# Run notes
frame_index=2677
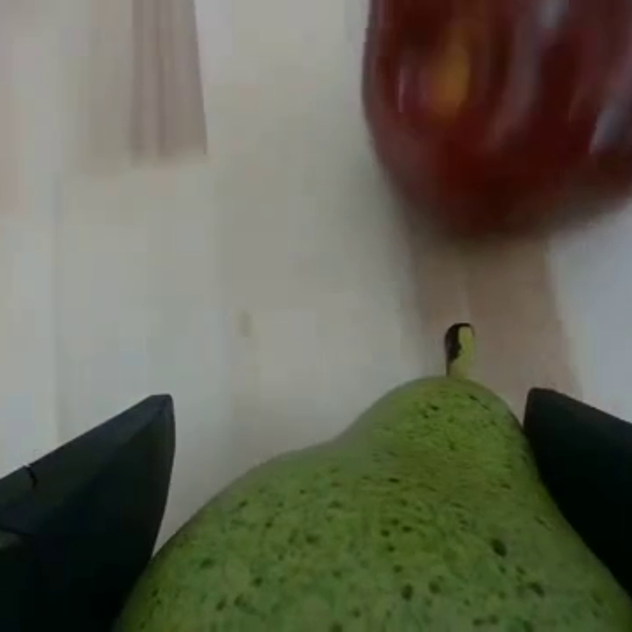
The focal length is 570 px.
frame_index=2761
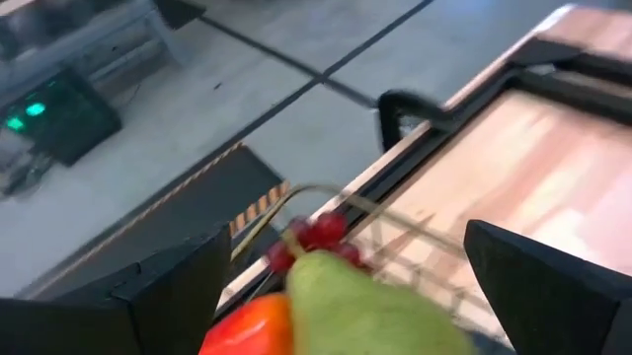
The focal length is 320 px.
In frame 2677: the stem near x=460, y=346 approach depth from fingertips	3.9 cm
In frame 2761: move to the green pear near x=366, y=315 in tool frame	0.8 cm right, 3.6 cm down, 0.2 cm forward
